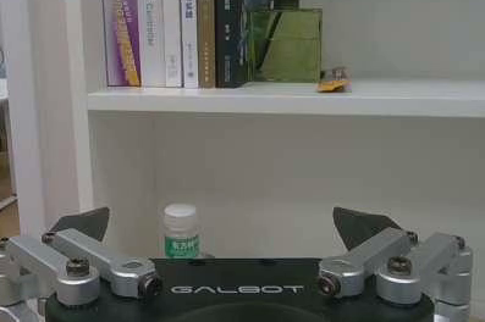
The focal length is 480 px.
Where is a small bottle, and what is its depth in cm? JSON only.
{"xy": [180, 216], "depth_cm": 55.9}
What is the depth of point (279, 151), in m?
0.742
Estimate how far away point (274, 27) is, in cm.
59.0
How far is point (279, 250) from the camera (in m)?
0.768
